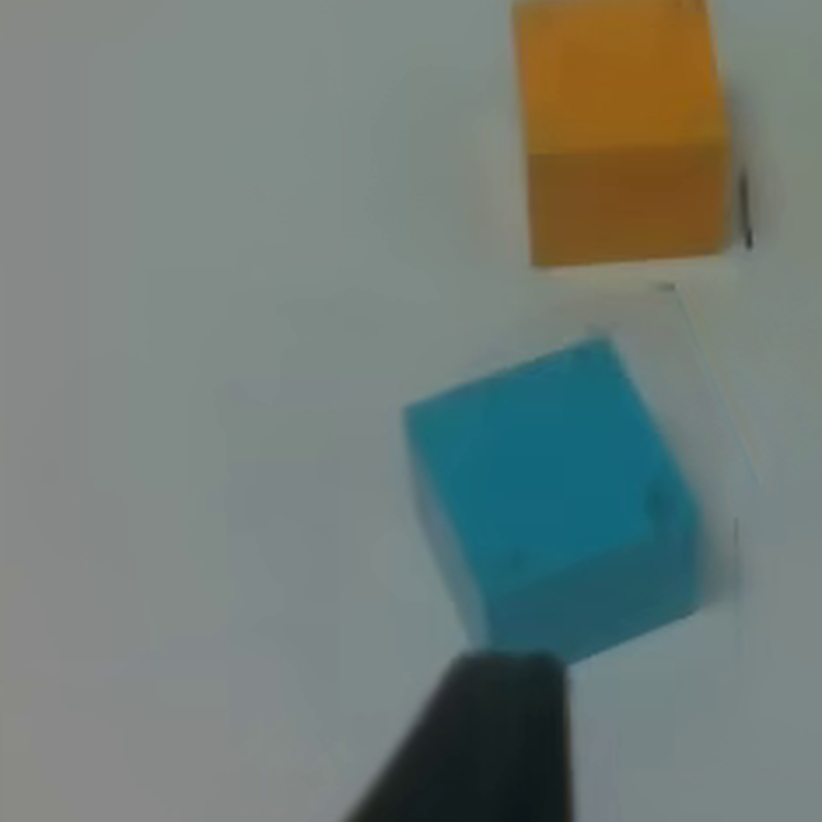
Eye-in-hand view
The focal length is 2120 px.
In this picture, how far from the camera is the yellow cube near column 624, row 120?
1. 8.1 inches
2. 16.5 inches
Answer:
2.
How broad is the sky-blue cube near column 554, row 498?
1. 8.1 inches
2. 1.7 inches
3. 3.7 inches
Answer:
2.
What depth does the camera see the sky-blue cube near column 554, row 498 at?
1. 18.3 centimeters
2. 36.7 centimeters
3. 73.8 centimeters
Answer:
2.
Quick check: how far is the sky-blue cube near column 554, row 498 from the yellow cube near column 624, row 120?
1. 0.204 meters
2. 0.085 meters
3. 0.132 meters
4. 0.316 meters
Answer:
2.
